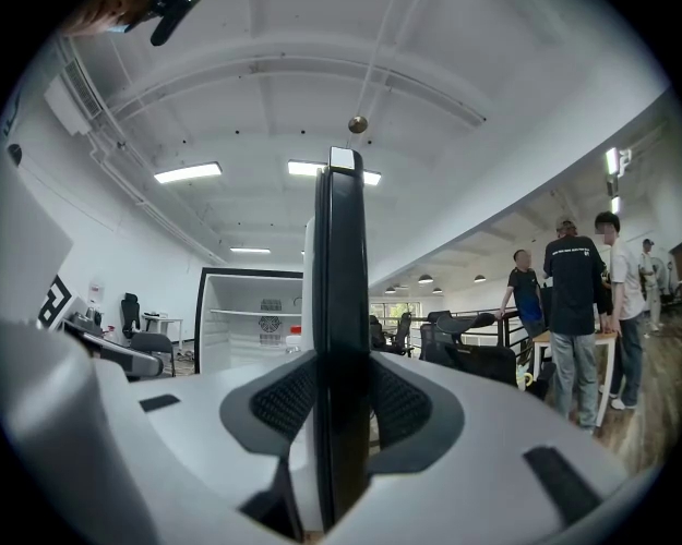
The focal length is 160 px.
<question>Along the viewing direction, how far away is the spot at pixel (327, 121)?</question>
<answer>About 1.923m from the camera.</answer>
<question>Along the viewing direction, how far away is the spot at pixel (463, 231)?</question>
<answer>About 2.036m from the camera.</answer>
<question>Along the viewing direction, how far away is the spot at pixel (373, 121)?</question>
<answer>About 1.884m from the camera.</answer>
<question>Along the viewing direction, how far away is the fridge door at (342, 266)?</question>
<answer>About 0.101m from the camera.</answer>
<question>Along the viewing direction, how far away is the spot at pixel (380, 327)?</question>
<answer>About 2.931m from the camera.</answer>
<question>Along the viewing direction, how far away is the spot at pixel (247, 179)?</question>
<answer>About 2.945m from the camera.</answer>
